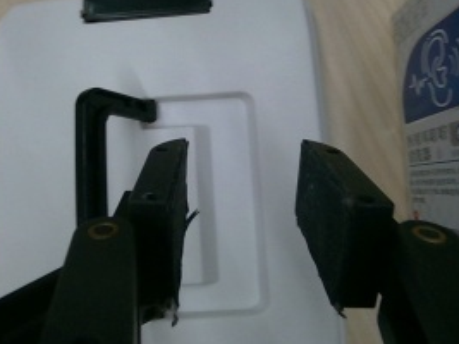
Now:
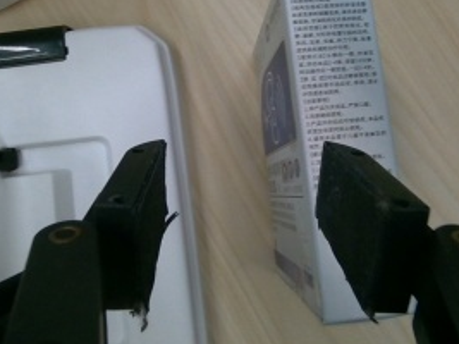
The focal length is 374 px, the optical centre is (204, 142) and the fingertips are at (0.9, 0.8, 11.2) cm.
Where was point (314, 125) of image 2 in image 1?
out of view
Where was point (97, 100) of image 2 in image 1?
[240, 55]
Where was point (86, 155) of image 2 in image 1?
[226, 112]
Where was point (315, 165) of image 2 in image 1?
out of view
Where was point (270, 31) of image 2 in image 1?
out of view
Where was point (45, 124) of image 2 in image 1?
[186, 77]
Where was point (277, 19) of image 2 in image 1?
out of view
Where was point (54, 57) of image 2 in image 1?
[198, 9]
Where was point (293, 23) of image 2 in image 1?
out of view
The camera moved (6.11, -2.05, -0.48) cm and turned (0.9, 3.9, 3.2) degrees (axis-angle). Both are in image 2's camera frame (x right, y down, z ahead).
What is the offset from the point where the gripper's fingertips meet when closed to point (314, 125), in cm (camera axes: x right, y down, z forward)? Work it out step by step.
Match in image 1: out of view, so can't triangulate
Depth by eye ≈ 14.1 cm
Right of the camera = (x - centre x) · depth / focal length = (314 - 204) · 14.1 / 374 = 4.1 cm
Down from the camera = (y - centre y) · depth / focal length = (125 - 142) · 14.1 / 374 = -0.6 cm
Offset = (right, down, depth) - fingertips = (4.1, -0.6, 14.1) - (0.9, 0.8, 11.2) = (3.2, -1.4, 2.9) cm
Would closing now pinch that exact spot? no
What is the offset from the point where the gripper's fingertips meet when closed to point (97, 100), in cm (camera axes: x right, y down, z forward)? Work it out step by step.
Match in image 1: (240, 55)
Lens distortion: small
Without the rotation = (240, 55) rotated by (-0.9, -3.9, -3.2) degrees = (210, 60)
Parallax in x = 210 - 97 = 113 px
Pixels from centre = 210 - 204 = 6 px
Depth = (focal length · move right - pixels from centre · move ahead) / parallax = (374 · 6.11 - 6 · (-0.48)) / 113 = (2285.14 - (-2.88)) / 113 = 2288.02 / 113 = 20.2 cm
Right of the camera = (x - centre x) · depth / focal length = (97 - 204) · 20.2 / 374 = -5.8 cm
Down from the camera = (y - centre y) · depth / focal length = (100 - 142) · 20.2 / 374 = -2.3 cm
Offset = (right, down, depth) - fingertips = (-5.8, -2.3, 20.2) - (0.9, 0.8, 11.2) = (-6.7, -3.1, 9.0) cm
Would closing now pinch that exact spot? no
